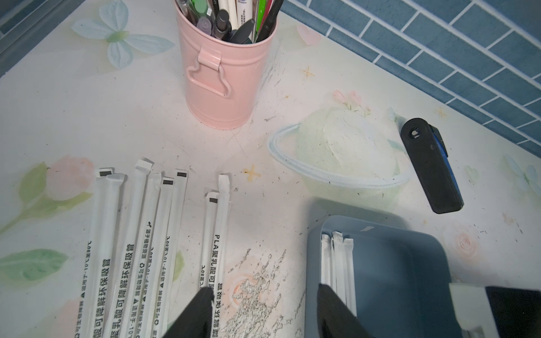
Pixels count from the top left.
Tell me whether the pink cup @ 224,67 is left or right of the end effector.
Left.
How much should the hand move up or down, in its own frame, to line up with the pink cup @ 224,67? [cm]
Up by 9.6 centimeters.
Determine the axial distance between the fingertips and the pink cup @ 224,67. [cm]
13.5 centimeters.
